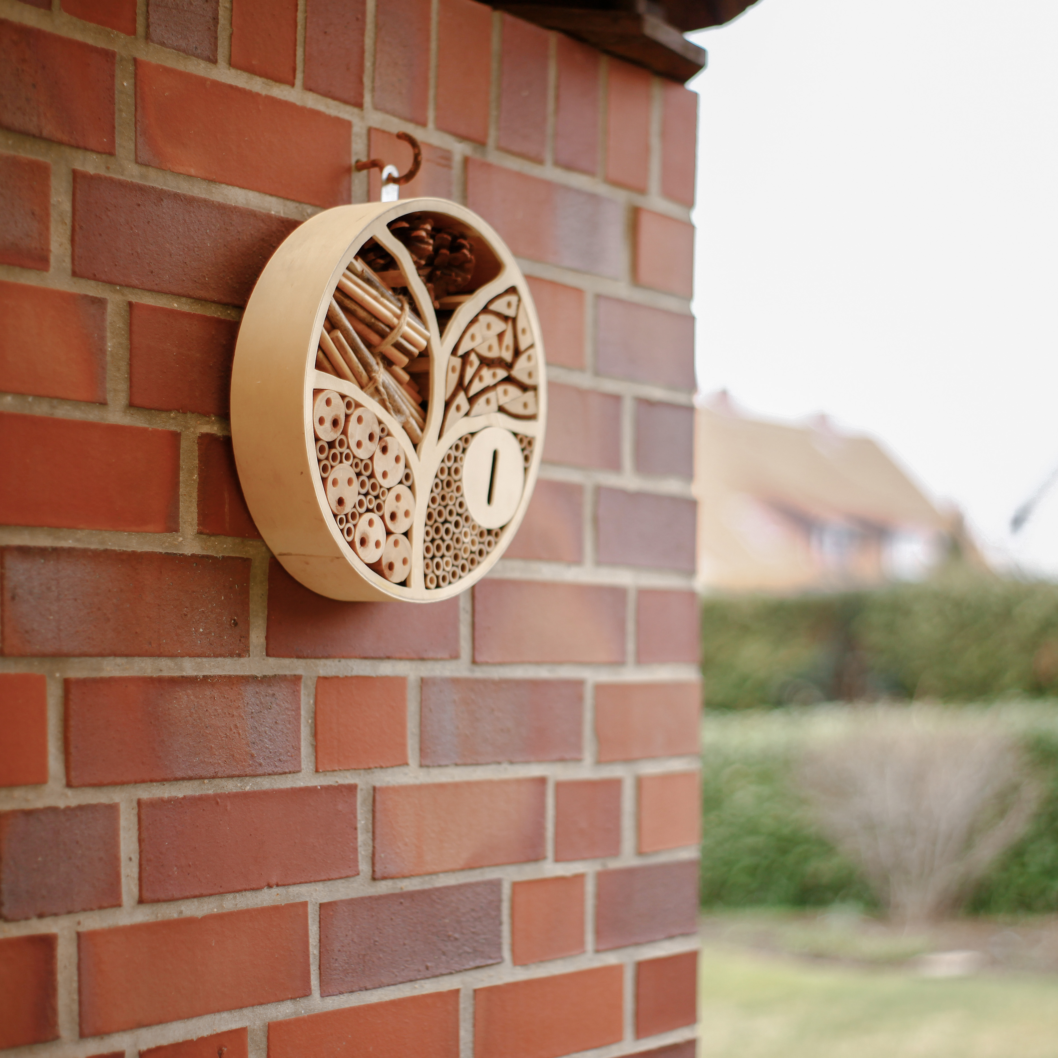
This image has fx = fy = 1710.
Q1. what's the real distance the single brick at (180,727) to the spot at pixel (622,73)
Measure in feet.
A1. Approx. 2.3 ft.

Q2. How far off is the round wooden insect hotel at (390,401) from whoever took this picture? Measure in feet.
A2. Approx. 4.1 ft.

Q3. Estimate the depth separation of the spot at pixel (622,73) relative to the single brick at (180,727). Measure in feet.
A3. Approx. 1.0 ft.

Q4. Where along the depth axis is the wooden bee house frame at (301,379), counting from the camera? Measure in feet.
A4. Approx. 3.9 ft.

